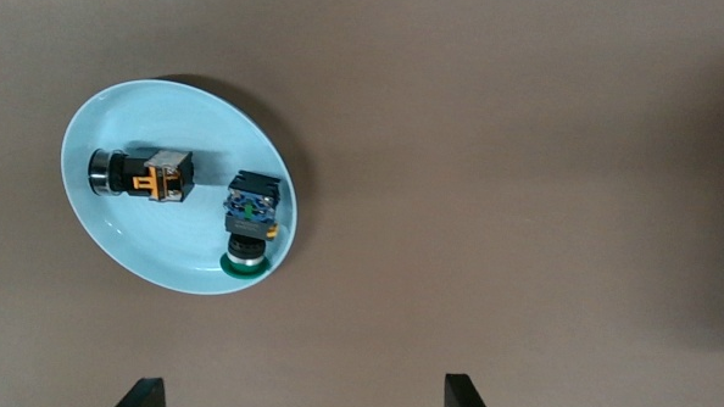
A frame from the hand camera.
Question: Is the orange switch at pixel column 148, row 176 rightward of where the gripper currently is?
Options: Yes | No
Answer: No

Question: To have my jaws aim straight at the orange switch at pixel column 148, row 176, which way in my camera view: up or down?
Options: down | up
Answer: up

Question: Does the end effector have to travel left to line up with the black-and-teal component at pixel column 251, row 219?
Options: Yes | No
Answer: Yes

